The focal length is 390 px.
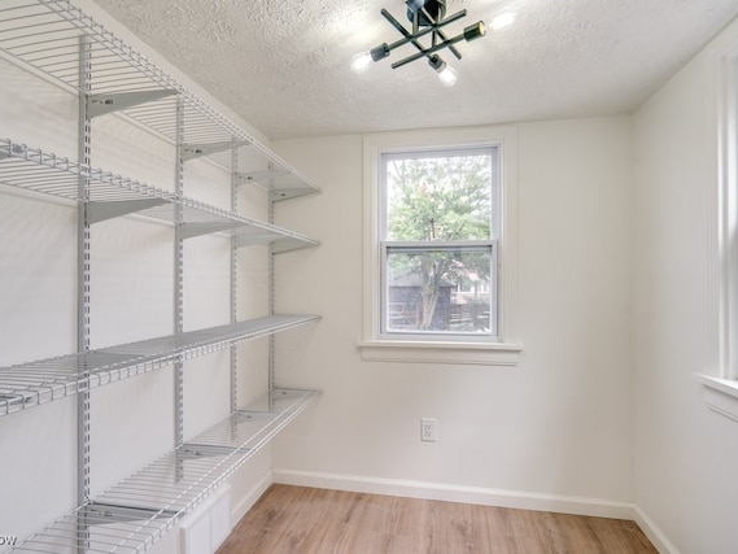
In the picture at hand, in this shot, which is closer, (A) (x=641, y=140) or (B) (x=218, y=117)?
(B) (x=218, y=117)

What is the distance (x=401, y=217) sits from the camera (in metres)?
2.49

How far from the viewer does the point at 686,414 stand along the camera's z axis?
1.73 meters

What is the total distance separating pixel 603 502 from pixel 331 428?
157 cm

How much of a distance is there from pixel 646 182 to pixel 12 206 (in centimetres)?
258

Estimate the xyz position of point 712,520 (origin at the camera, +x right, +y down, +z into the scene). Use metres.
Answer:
(1.33, 0.94, 1.55)

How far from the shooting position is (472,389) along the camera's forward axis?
90.8 inches

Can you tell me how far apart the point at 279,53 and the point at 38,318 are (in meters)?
1.25

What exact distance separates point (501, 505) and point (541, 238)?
1541mm

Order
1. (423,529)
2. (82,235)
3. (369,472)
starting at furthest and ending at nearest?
(369,472)
(423,529)
(82,235)

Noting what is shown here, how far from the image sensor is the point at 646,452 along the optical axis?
6.73 feet

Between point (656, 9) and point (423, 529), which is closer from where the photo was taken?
point (656, 9)

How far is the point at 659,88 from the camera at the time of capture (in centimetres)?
191

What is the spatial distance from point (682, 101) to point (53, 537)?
9.15 ft

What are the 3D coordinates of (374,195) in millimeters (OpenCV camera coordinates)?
(30, -510, 2441)

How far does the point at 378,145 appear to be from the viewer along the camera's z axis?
2.43 metres

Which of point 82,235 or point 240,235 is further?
point 240,235

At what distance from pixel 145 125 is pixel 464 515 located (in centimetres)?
244

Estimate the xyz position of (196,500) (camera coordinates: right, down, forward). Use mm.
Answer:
(-545, 703, 1218)

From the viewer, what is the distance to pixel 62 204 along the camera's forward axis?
3.71 feet

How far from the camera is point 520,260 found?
228cm

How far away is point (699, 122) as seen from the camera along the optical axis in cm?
165

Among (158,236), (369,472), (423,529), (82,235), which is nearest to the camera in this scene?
(82,235)
